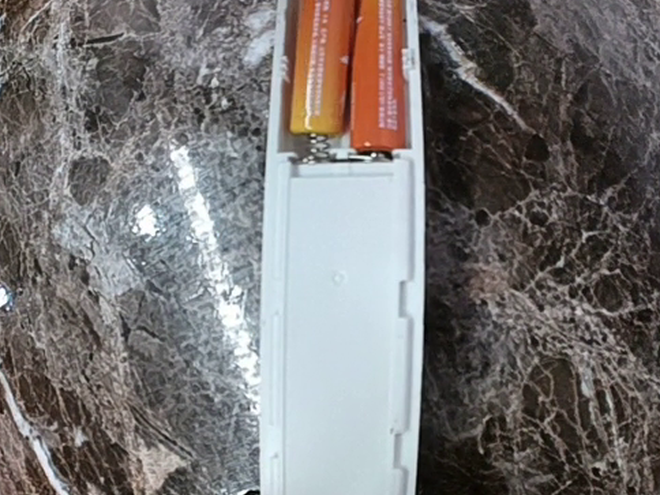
distance camera to the spot at pixel (656, 220) (millimetres)	88
straight-line distance the spot at pixel (51, 210) to the spot at pixel (315, 132) (millimetres)	96
less depth (the spot at pixel (87, 44) vs the spot at pixel (533, 75))	spot at pixel (533, 75)
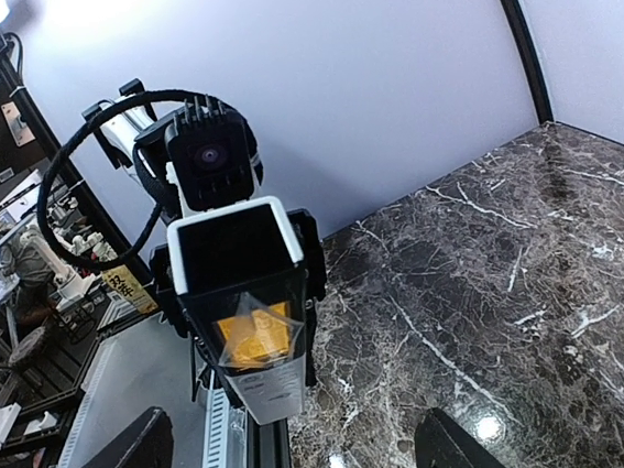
distance camera to the spot at pixel (278, 39) (millimetres)	646
straight-line distance the spot at pixel (278, 39) to the spot at pixel (186, 256) (millimetres)	673
less depth (the spot at pixel (602, 183) vs the spot at pixel (328, 221))	spot at pixel (602, 183)
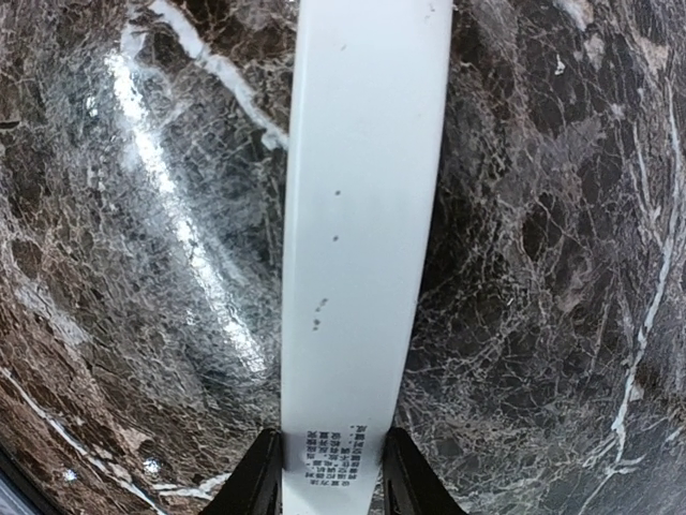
distance camera to the spot at pixel (521, 168) (millimetres)	91
straight-line distance the spot at pixel (557, 449) to the spot at pixel (623, 410) (millimetres)	36
less depth (the spot at pixel (557, 449) vs the spot at pixel (188, 43))	spot at pixel (188, 43)
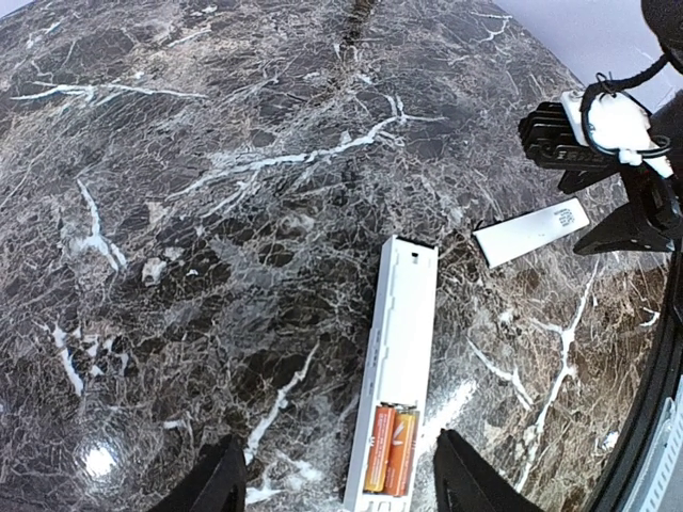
distance camera to the spot at pixel (95, 368) (millimetres)	157
straight-line distance the spot at pixel (81, 264) to the spot at pixel (95, 368) (millimetres)	59
less depth (the spot at pixel (487, 329) vs the spot at pixel (81, 264))	spot at pixel (81, 264)
